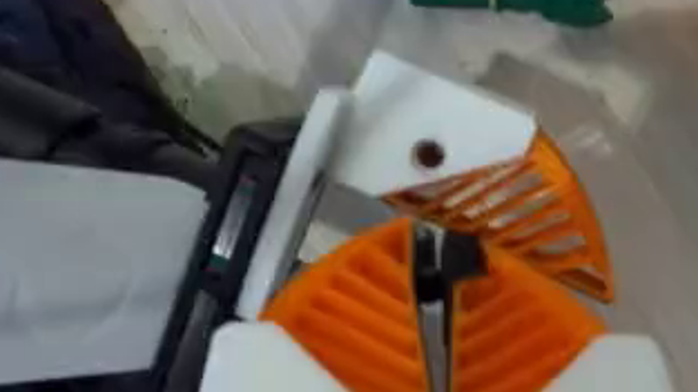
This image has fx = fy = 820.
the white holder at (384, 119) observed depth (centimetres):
23.4
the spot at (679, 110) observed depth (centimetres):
37.2
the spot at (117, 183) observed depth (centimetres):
22.1
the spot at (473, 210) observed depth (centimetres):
23.8
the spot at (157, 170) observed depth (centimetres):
25.5
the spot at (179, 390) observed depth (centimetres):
24.6
